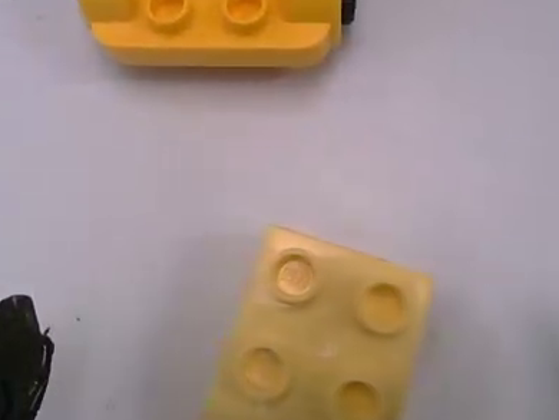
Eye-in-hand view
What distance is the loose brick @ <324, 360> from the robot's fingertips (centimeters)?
0.6
